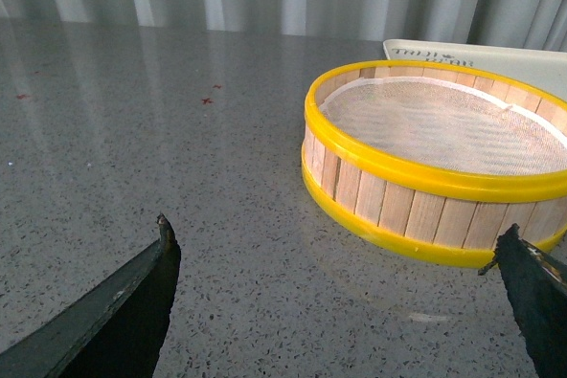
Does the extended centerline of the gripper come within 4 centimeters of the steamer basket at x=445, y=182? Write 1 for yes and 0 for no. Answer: 0
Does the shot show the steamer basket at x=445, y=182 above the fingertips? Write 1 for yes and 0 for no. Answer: 1
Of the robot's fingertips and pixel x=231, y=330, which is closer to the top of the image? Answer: the robot's fingertips
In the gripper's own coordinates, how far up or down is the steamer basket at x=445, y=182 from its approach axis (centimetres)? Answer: down: 4.5
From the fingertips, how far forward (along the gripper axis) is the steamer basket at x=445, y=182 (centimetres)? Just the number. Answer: 10.3
